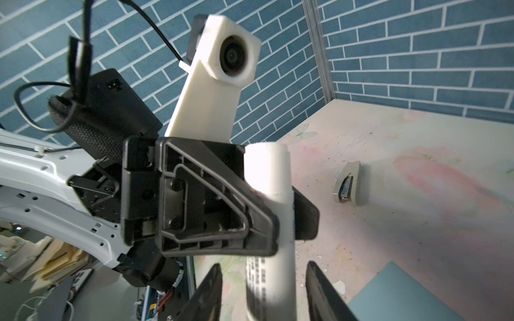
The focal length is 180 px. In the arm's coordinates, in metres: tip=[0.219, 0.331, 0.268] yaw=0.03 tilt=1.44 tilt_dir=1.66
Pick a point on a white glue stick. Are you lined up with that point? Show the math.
White glue stick: pixel (270, 272)
Going straight down, the gripper lands at: (259, 271)
Gap right in the picture ~ 0.013 m
Gap up in the picture ~ -0.010 m
Picture right, in the arm's axes = (cos(yaw), sin(yaw)) = (cos(0.03), sin(0.03)) = (1.000, 0.030)
Picture up, in the arm's axes = (-sin(yaw), cos(yaw)) = (-0.030, 1.000)
Move = gap right * picture right + gap up * picture up = 0.013 * (1.000, 0.030) + (-0.010) * (-0.030, 1.000) = (0.013, -0.010) m
Target = tip + move = (0.219, 0.331) + (0.013, -0.010) = (0.232, 0.321) m
Distance to move = sqrt(0.013**2 + (-0.010)**2) = 0.016 m
Lined up (within 0.02 m)? 0.016 < 0.02, so yes
